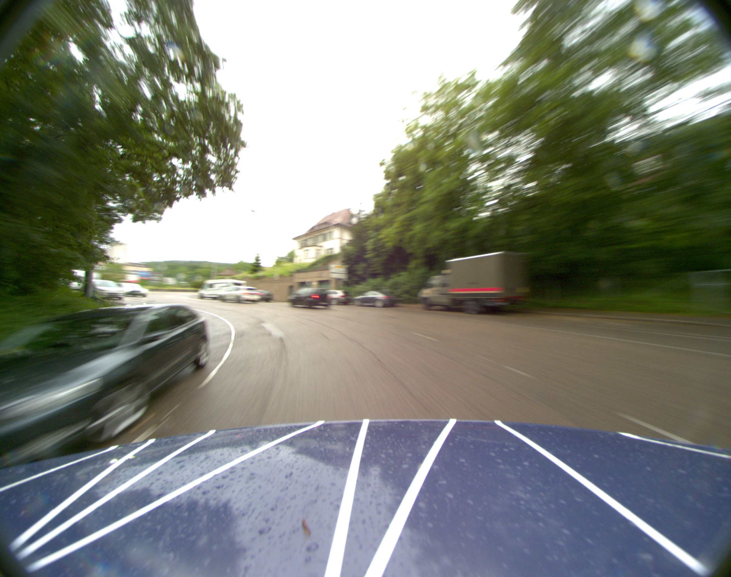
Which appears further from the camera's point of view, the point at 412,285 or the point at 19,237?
the point at 412,285

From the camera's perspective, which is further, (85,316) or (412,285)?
(412,285)

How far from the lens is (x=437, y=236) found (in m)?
15.9

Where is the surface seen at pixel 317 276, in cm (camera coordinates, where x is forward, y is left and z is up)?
(3245, 619, 186)

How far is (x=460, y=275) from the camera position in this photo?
1401 centimetres

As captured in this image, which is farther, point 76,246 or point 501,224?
point 501,224

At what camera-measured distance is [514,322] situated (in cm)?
1114

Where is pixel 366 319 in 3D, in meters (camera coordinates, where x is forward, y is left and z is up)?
(13.00, 0.04, -1.44)

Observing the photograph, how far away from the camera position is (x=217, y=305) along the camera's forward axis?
68.2ft

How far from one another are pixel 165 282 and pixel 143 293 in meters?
56.4

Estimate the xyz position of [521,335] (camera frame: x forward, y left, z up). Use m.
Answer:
(8.18, -4.92, -1.40)

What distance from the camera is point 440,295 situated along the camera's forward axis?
15.5 m

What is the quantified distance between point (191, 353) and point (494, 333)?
847 cm

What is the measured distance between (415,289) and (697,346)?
17.1m

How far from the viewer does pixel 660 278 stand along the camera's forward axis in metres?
12.9

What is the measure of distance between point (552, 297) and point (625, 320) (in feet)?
16.0

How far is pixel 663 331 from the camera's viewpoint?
7.88m

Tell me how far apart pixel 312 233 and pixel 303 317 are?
3912cm

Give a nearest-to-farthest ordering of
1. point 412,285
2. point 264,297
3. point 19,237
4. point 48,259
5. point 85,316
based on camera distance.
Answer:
point 19,237 → point 48,259 → point 85,316 → point 412,285 → point 264,297

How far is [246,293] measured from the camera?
23.6 m

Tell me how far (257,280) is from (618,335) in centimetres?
3774

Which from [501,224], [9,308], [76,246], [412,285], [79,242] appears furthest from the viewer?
[412,285]

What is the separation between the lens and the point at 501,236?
14462 millimetres
